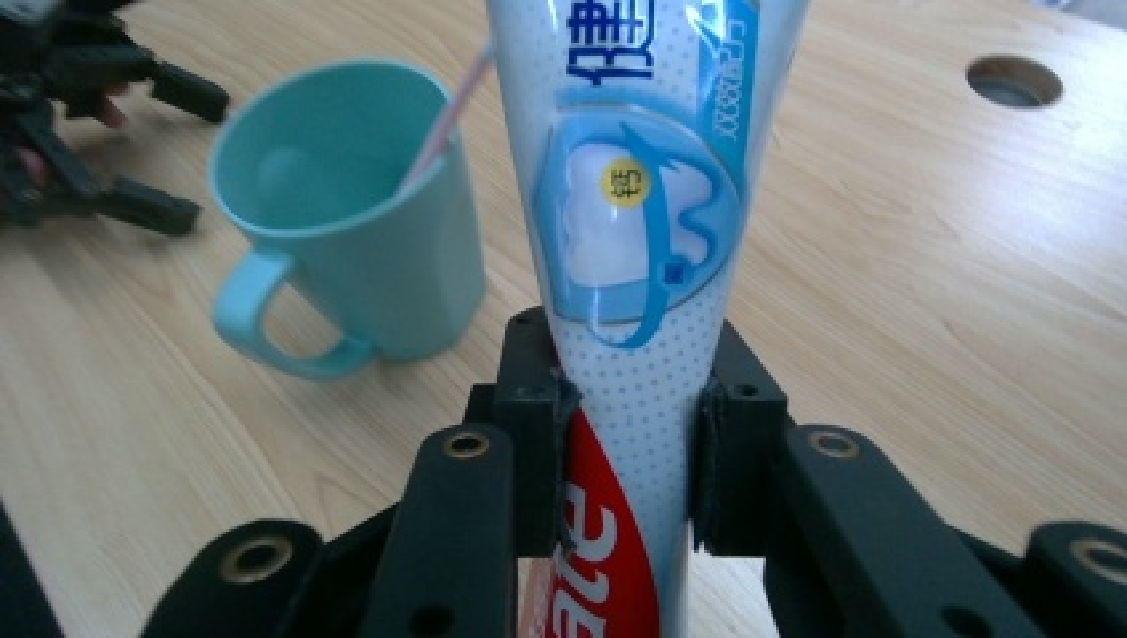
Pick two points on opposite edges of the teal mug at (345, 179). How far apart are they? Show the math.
True span: about 12.2 cm
Opposite edges: (343, 62), (349, 370)
Apparent span = sqrt((349 - 343)^2 + (370 - 62)^2) = 308 px
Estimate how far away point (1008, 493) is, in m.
0.216
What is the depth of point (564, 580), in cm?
8.3
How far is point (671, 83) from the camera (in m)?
0.064
